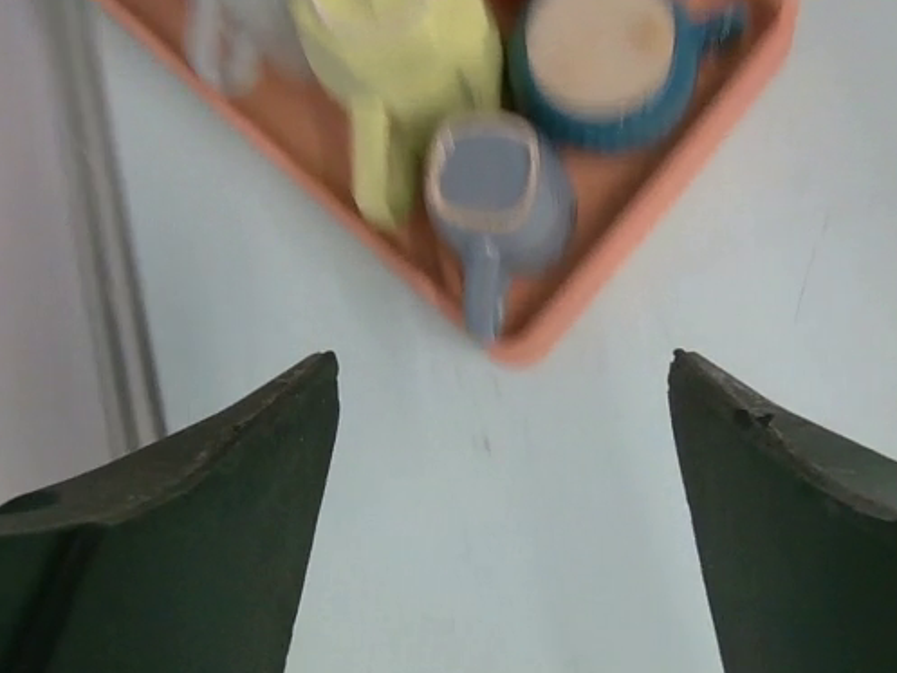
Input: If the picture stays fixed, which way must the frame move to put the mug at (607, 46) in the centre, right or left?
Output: right
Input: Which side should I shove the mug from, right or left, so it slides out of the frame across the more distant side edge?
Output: right
